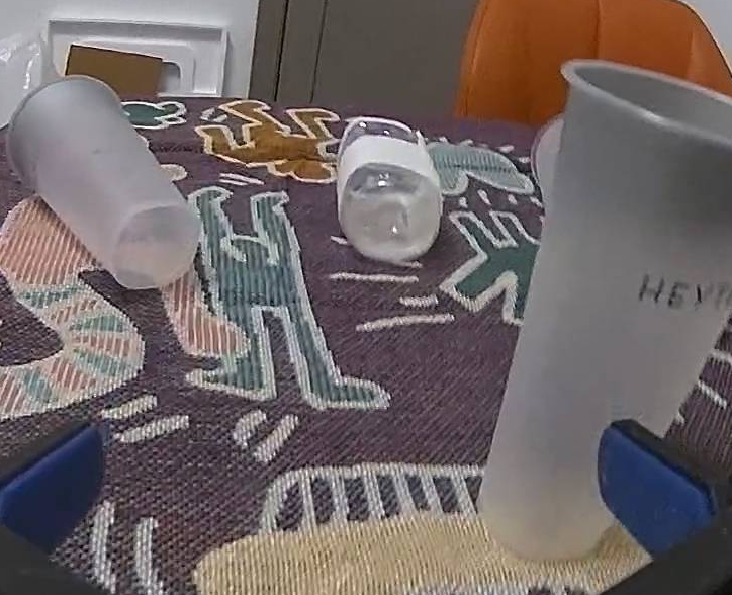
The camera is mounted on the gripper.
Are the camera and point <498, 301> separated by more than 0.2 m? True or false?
true
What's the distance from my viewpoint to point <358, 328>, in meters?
That's 0.405 m.
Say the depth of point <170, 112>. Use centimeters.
Around 64.1 cm.
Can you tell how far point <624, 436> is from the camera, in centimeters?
I'd estimate 12.9 cm.
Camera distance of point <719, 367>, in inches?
Roughly 16.6 in.
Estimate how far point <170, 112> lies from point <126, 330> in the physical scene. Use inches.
They're about 13.1 in apart.
